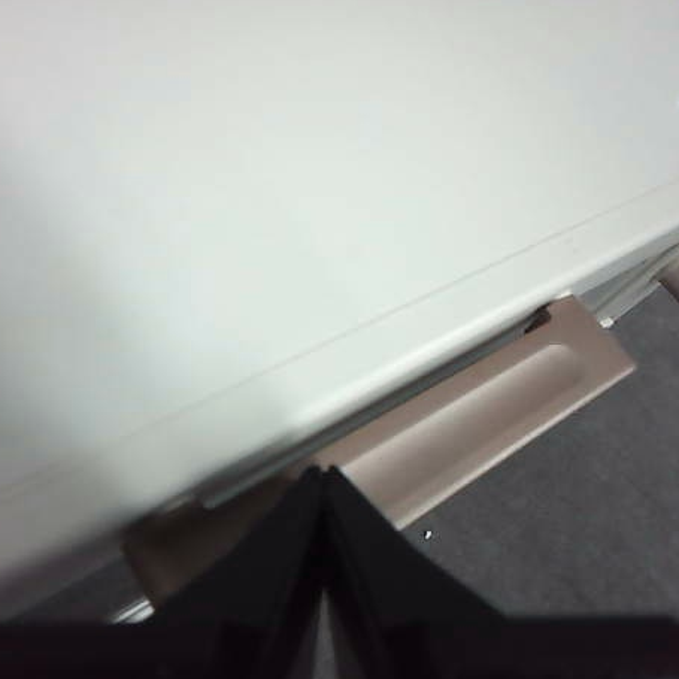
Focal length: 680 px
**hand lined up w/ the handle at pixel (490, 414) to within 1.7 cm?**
Nope.

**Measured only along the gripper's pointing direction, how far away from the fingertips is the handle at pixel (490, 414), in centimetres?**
3.9 cm.

